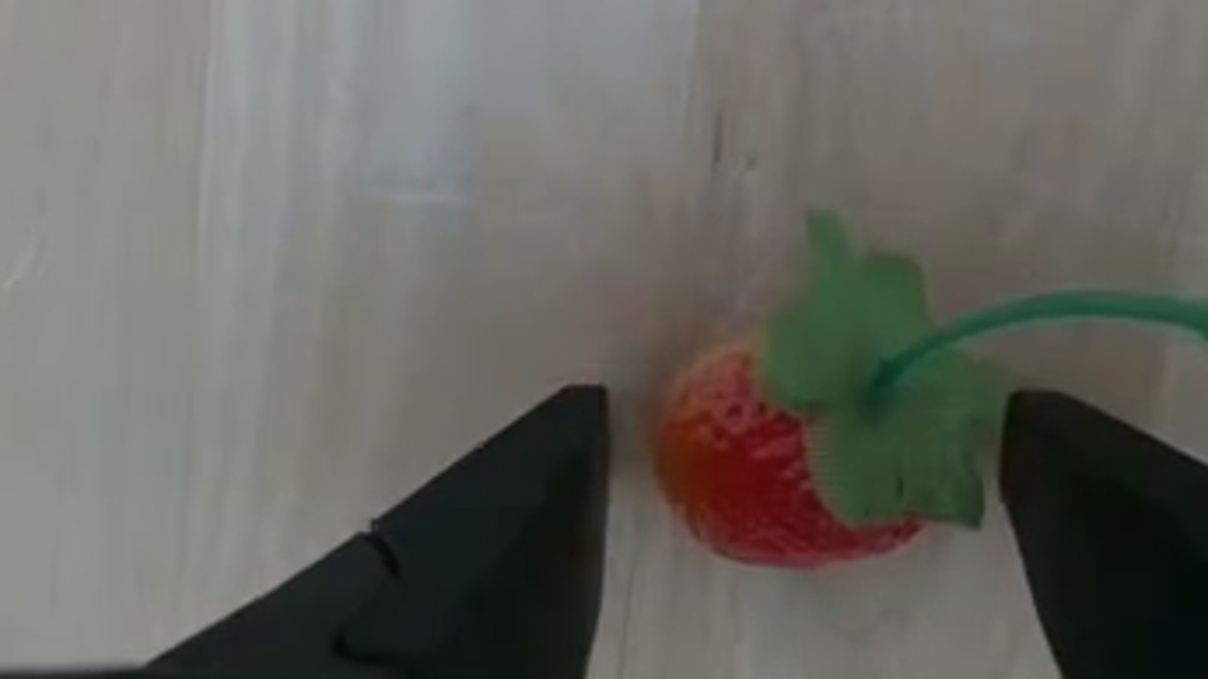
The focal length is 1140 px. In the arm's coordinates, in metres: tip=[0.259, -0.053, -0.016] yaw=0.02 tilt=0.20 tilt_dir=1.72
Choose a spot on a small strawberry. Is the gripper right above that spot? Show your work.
Small strawberry: at (835, 414)
Where the gripper would land: (821, 445)
Gap right in the image ≈ 0.000 m
Gap up in the image ≈ 0.008 m
Image right, in the arm's axes = (cos(yaw), sin(yaw)) = (cos(0.02), sin(0.02)) = (1.000, 0.020)
Image up, in the arm's axes = (-sin(yaw), cos(yaw)) = (-0.020, 1.000)
Move = gap right * image right + gap up * image up = 0.000 * (1.000, 0.020) + 0.008 * (-0.020, 1.000) = (0.000, 0.008) m
Goal = tip + move = (0.259, -0.053) + (0.000, 0.008) = (0.259, -0.045) m
Length of the move = sqrt(0.000^2 + 0.008^2) = 0.008 m
Lined up (within 0.02 m)? 0.008 < 0.02, so yes
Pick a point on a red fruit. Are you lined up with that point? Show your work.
Red fruit: at (733, 442)
Where the gripper would land: (821, 445)
Gap right in the image ≈ -0.008 m
Gap up in the image ≈ 0.005 m
Image right, in the arm's axes = (cos(yaw), sin(yaw)) = (cos(0.02), sin(0.02)) = (1.000, 0.020)
Image up, in the arm's axes = (-sin(yaw), cos(yaw)) = (-0.020, 1.000)
Move = gap right * image right + gap up * image up = -0.008 * (1.000, 0.020) + 0.005 * (-0.020, 1.000) = (-0.008, 0.005) m
Goal = tip + move = (0.259, -0.053) + (-0.008, 0.005) = (0.251, -0.048) m
Length of the move = sqrt((-0.008)^2 + 0.005^2) = 0.009 m
Lined up (within 0.02 m)? 0.009 < 0.02, so yes
